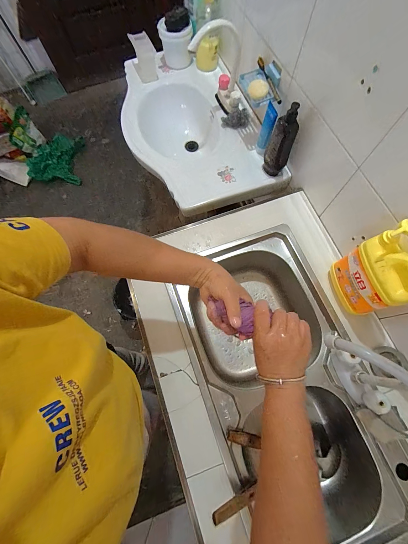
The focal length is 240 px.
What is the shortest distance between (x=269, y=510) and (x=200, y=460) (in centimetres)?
33.1

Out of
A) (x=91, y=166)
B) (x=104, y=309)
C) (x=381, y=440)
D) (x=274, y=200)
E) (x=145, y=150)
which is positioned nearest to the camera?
(x=381, y=440)

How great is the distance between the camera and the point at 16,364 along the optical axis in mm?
229

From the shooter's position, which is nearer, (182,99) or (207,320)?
(207,320)

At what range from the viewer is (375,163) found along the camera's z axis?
0.497 m

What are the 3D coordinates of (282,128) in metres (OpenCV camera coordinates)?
(0.223, -0.409, 0.670)

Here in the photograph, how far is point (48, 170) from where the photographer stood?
162.2 cm

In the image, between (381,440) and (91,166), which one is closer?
(381,440)

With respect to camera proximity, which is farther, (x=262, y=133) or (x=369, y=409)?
(x=262, y=133)

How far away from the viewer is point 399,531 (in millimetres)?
479

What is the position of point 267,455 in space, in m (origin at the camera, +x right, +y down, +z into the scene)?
(0.077, 0.221, 0.283)

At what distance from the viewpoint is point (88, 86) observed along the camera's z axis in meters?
1.895

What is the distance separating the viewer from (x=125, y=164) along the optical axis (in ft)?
5.716

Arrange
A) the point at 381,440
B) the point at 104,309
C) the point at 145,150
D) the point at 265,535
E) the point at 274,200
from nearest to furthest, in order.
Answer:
1. the point at 265,535
2. the point at 381,440
3. the point at 274,200
4. the point at 145,150
5. the point at 104,309

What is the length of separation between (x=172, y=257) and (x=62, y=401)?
0.226m

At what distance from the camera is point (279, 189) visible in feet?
2.718

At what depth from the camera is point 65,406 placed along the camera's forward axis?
0.750 ft

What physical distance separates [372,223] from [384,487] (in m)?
0.587

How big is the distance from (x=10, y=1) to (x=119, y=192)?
1.250 m

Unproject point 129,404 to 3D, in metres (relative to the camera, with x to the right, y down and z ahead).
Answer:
(-0.112, 0.199, 0.352)

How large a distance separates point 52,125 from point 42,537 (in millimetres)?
2656

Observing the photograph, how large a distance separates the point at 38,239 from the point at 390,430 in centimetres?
74.3

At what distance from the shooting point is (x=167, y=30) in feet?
2.877
